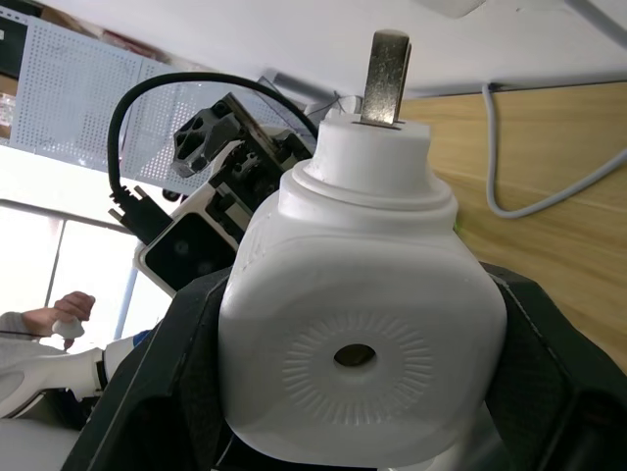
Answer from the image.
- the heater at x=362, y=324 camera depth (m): 0.072
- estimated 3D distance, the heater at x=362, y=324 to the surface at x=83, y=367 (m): 0.380
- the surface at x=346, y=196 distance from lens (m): 0.071
